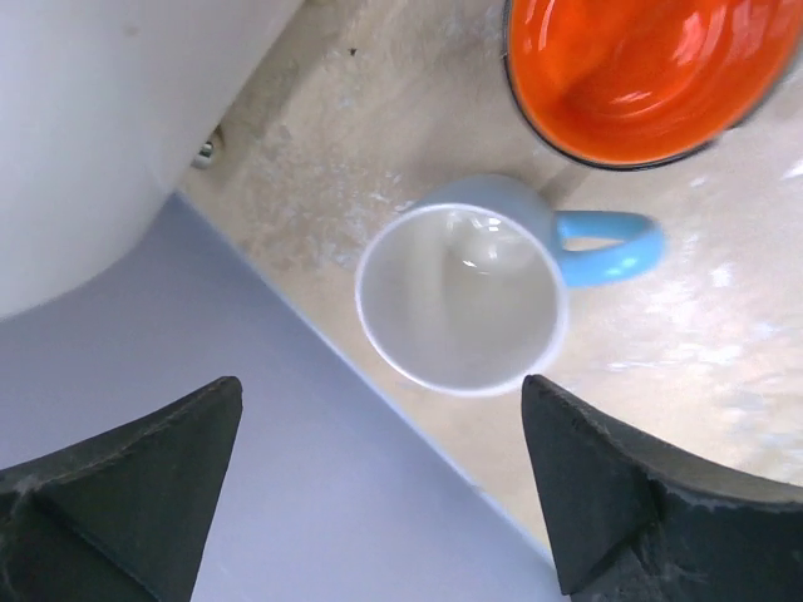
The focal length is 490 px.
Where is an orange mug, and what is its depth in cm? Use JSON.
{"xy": [646, 75], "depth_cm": 22.1}
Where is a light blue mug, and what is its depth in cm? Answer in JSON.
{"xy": [458, 300], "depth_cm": 26.9}
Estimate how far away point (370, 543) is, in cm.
31.5
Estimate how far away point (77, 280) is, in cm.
20.0
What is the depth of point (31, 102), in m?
0.115
